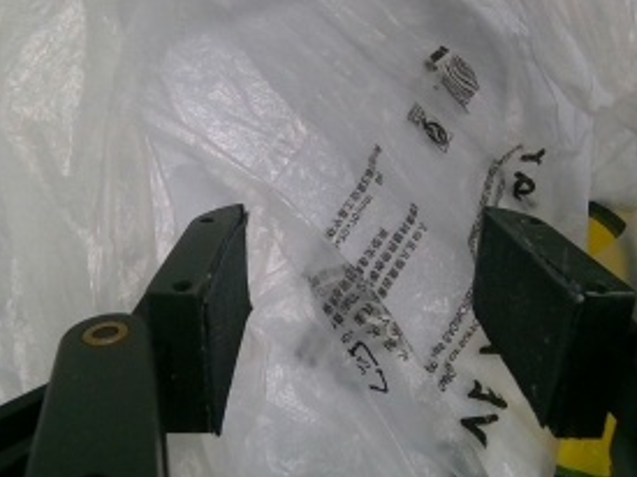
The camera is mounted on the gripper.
**Question:** Do you think the spot at (617, 387) or the spot at (211, 103) is closer to the camera? Use a full sentence.
**Answer:** In the depth comparison of the spot at (617, 387) and the spot at (211, 103), the closer one is the spot at (617, 387).

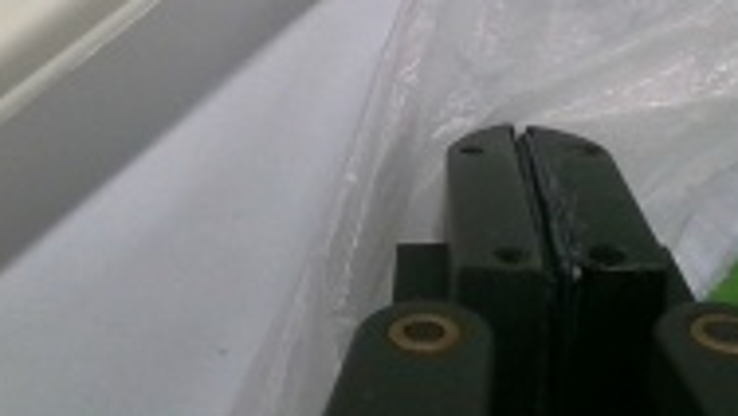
**Question:** Do you think the spot at (524, 253) or the spot at (5, 29) is closer to the camera? Use a full sentence.
**Answer:** In the depth comparison of the spot at (524, 253) and the spot at (5, 29), the closer one is the spot at (524, 253).

